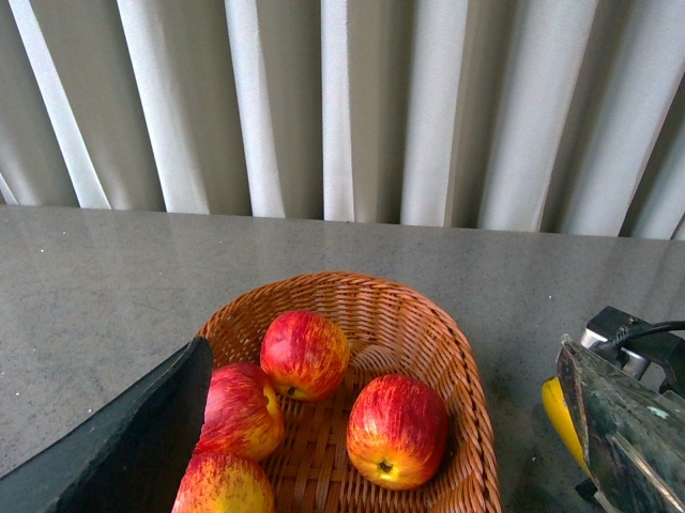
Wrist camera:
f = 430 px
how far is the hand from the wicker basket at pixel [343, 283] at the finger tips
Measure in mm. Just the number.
336
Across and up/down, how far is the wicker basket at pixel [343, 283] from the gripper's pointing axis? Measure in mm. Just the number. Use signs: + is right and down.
(-7, 168)
